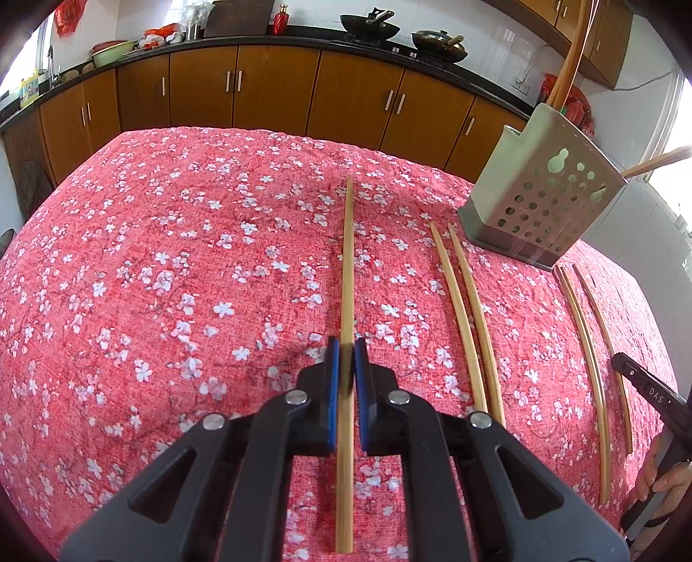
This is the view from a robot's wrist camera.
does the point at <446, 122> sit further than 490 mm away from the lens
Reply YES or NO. YES
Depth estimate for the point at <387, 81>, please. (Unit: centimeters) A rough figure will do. 95 cm
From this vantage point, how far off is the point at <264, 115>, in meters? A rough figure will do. 1.06 m
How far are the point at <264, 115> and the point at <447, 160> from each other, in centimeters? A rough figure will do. 98 cm
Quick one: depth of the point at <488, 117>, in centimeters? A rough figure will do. 103 cm
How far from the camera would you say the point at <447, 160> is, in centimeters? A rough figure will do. 127 cm
